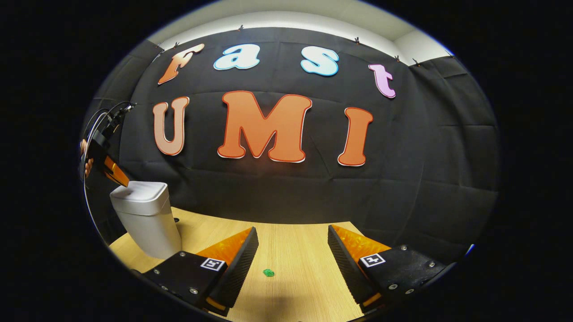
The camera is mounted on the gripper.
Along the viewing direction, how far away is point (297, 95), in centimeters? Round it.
From where the picture was taken, point (297, 95) is about 52 centimetres away.
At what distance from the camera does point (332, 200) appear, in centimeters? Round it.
The camera sees point (332, 200) at a depth of 66 centimetres.
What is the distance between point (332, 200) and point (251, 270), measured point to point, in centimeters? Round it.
Point (332, 200) and point (251, 270) are 50 centimetres apart.
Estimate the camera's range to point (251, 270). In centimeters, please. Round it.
The range from the camera to point (251, 270) is 35 centimetres.
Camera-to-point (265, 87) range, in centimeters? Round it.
Relative to the camera, point (265, 87) sits at a depth of 51 centimetres.
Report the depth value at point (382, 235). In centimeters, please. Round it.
The estimated depth of point (382, 235) from the camera is 72 centimetres.
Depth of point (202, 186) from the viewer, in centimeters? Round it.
The picture puts point (202, 186) at a depth of 59 centimetres.
